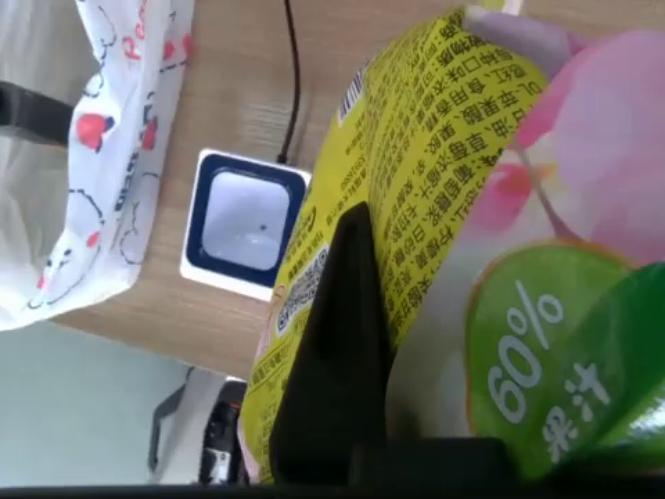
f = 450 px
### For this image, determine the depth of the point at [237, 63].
Roughly 0.420 metres

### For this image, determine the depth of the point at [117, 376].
Roughly 1.218 metres

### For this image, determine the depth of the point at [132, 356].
Roughly 1.215 metres

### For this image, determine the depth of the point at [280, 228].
Roughly 0.347 metres

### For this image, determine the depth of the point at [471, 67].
Roughly 0.099 metres

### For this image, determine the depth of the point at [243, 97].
Roughly 0.417 metres

